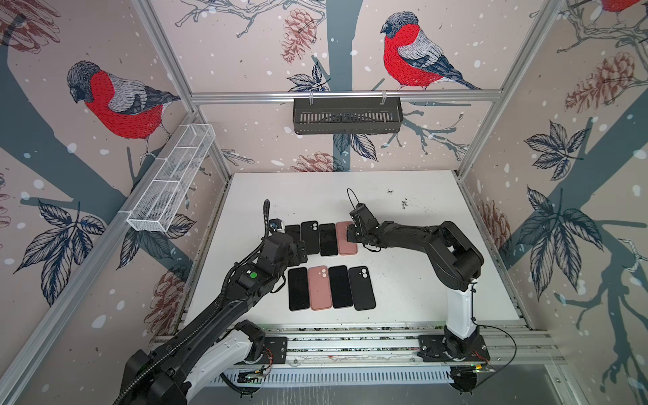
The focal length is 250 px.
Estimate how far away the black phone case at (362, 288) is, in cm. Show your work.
Physical size ≈ 14.9 cm
Edge pixels: (358, 266), (365, 310)
Size in pixels = √((365 − 358)² + (310 − 266)²) = 45 px
Depth = focal length × physical size / size in pixels = 250 × 14.9 / 45 = 82.8 cm
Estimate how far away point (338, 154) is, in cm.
122.0
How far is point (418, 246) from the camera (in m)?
0.610
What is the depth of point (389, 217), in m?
1.080
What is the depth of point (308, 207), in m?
1.111
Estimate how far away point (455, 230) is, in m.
0.565
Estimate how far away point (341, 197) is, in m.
1.161
